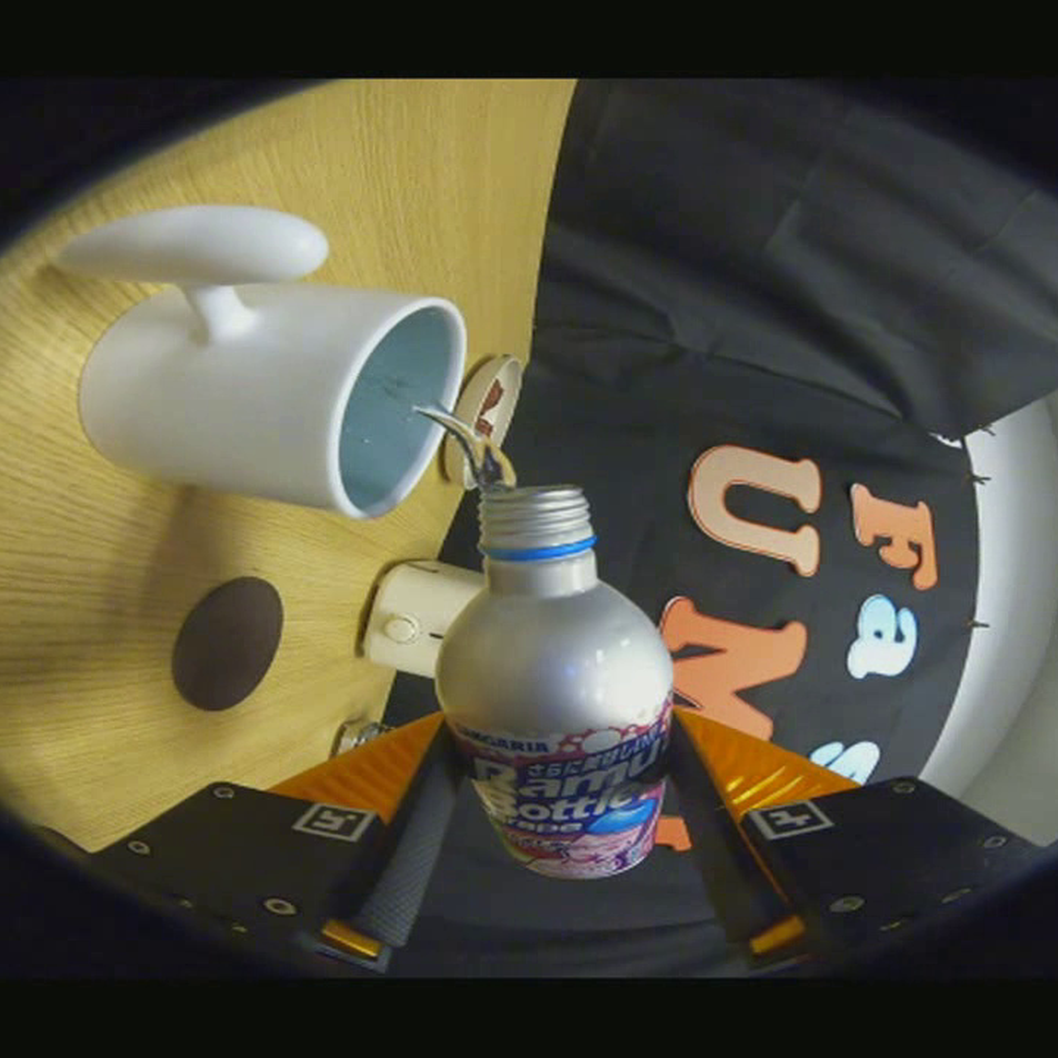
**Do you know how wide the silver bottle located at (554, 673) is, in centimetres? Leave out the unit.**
5.8

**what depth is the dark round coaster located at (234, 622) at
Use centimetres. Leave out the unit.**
21.2

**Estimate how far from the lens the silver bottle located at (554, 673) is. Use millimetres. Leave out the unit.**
102

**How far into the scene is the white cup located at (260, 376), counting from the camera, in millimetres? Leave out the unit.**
78

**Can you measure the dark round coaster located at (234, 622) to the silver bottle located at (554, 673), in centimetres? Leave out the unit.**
20.2

